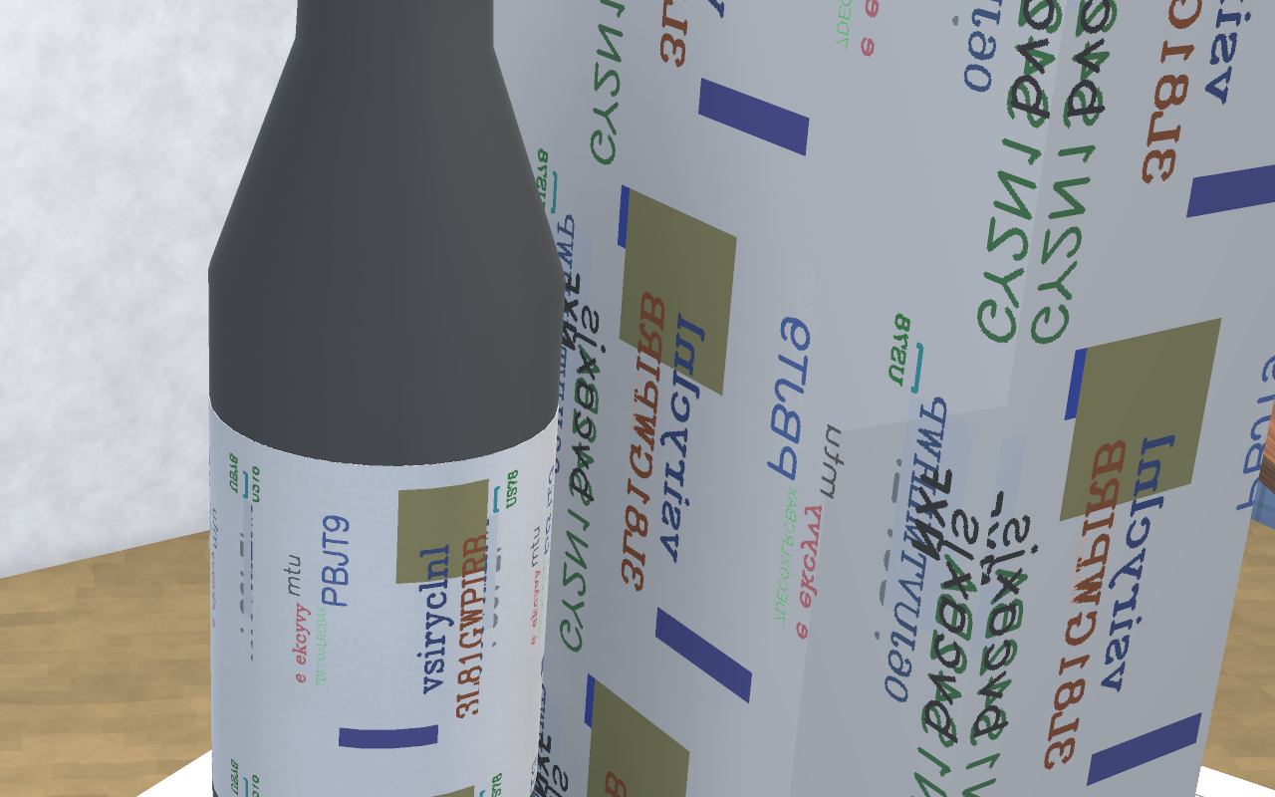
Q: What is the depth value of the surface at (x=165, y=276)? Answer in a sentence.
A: Judging by eye, the surface at (x=165, y=276) is 340.0 cm from the camera.
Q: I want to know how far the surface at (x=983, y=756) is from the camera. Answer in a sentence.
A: The depth of the surface at (x=983, y=756) is 33.2 cm.
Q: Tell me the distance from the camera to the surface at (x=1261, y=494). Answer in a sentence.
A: The surface at (x=1261, y=494) has a depth from the camera of 394.8 cm.
